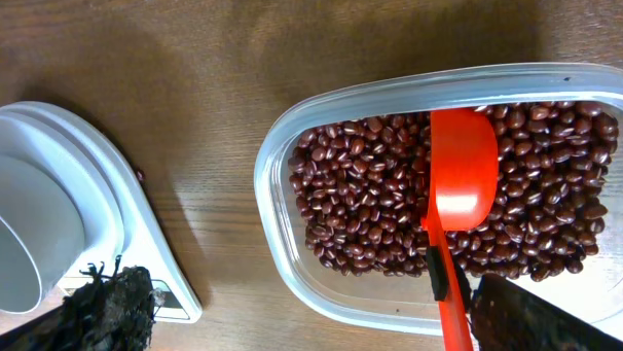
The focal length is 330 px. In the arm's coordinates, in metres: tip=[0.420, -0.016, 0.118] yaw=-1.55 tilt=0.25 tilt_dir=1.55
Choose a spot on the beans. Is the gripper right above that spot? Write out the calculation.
Beans: at (351, 196)
Where the gripper would land: (357, 176)
Gap right in the image: about -0.002 m
Gap up in the image: about -0.011 m
Image right, in the arm's axes = (cos(yaw), sin(yaw)) = (cos(-1.55), sin(-1.55)) = (0.021, -1.000)
Image up, in the arm's axes = (-sin(yaw), cos(yaw)) = (1.000, 0.021)
Move = gap right * image right + gap up * image up = -0.002 * (0.021, -1.000) + (-0.011) * (1.000, 0.021) = (-0.011, 0.002) m
Goal = tip + move = (0.420, -0.016) + (-0.011, 0.002) = (0.409, -0.014) m
Length of the move = sqrt((-0.011)^2 + 0.002^2) = 0.011 m
Lined up (within 0.02 m)? 0.011 < 0.02, so yes
